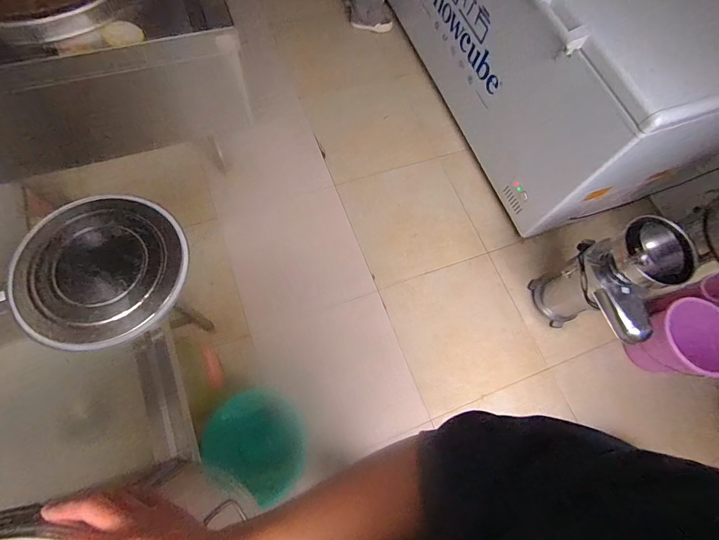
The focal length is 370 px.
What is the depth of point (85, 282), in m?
0.80
